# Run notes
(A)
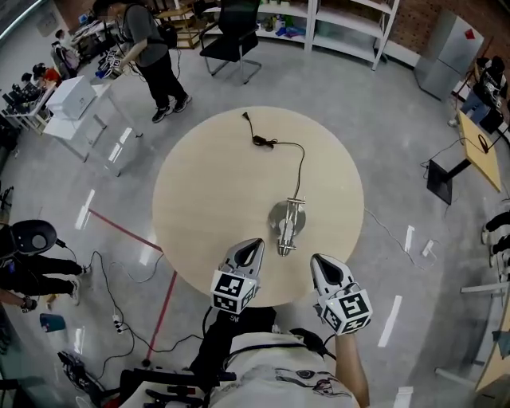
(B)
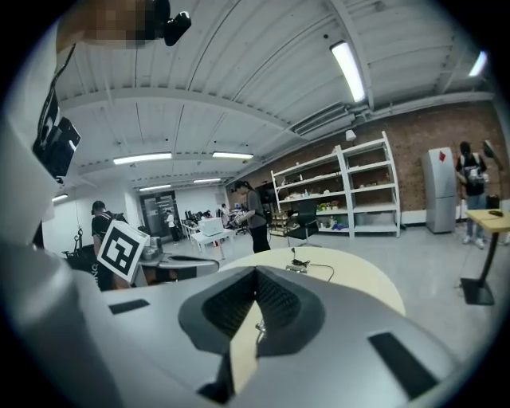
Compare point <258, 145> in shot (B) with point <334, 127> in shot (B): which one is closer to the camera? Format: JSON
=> {"value": "point <334, 127> in shot (B)"}
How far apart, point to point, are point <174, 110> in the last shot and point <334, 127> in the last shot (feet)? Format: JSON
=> {"value_ft": 10.7}
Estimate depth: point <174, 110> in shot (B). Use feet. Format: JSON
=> {"value_ft": 4.6}
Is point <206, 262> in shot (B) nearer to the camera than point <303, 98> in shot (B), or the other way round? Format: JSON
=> {"value": "point <206, 262> in shot (B)"}
